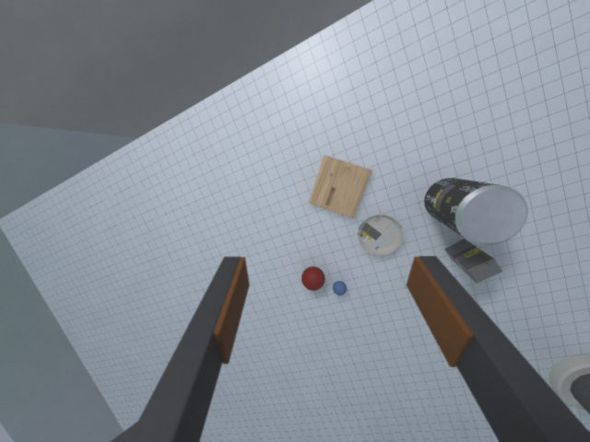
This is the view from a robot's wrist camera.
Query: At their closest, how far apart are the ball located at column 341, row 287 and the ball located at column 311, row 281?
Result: 0.7 inches.
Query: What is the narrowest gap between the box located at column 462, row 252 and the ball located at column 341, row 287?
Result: 6.7 inches.
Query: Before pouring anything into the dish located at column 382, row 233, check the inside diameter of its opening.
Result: 2.7 inches.
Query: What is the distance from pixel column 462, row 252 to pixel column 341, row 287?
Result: 7.5 inches.
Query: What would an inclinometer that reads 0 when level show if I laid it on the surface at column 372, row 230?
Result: 0°.
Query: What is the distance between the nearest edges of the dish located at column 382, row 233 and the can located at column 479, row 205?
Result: 1.7 inches.
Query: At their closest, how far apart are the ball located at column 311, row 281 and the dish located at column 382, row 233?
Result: 3.2 inches.
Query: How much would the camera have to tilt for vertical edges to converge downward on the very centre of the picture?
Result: 19°.
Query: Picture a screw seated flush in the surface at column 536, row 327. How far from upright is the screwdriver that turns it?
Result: 0°.
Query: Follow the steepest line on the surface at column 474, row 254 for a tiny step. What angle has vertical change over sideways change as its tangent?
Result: 90°.
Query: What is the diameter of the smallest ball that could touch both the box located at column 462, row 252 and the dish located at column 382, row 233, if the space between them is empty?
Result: 2.7 inches.
